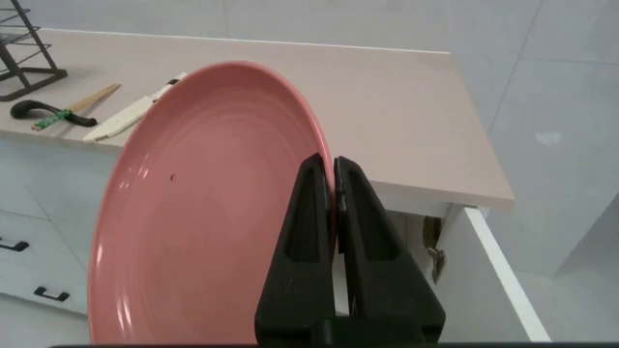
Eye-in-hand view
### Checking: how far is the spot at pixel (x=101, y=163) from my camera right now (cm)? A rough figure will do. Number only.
50

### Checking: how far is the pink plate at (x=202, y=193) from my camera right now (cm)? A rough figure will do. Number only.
17

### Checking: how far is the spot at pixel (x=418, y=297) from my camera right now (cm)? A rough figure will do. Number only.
7

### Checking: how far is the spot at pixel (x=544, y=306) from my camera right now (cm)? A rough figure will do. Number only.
103

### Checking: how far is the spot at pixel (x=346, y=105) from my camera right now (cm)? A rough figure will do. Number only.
55

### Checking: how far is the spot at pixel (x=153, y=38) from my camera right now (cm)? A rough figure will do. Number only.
93

